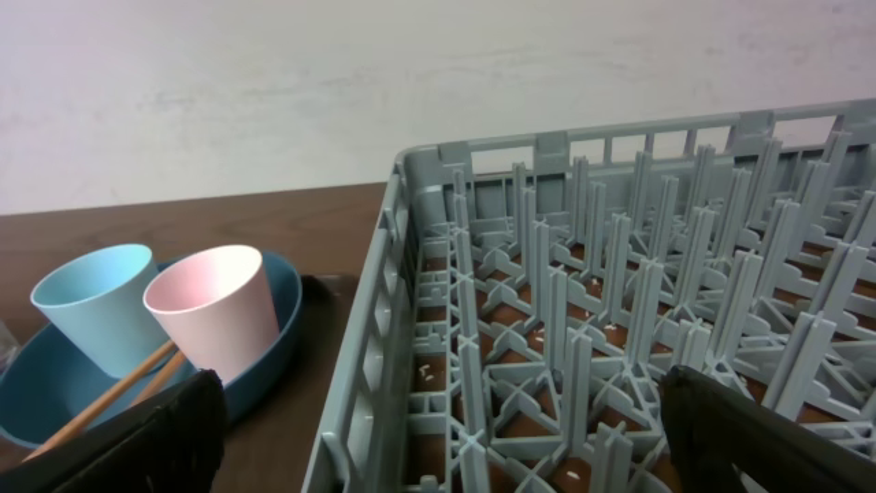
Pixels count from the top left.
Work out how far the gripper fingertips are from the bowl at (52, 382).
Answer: 14.3 in.
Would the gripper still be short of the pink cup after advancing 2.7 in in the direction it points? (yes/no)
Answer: Yes.
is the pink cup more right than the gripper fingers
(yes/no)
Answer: No.
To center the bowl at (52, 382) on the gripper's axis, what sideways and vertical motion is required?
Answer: Left by 11.0 in, down by 6.0 in.
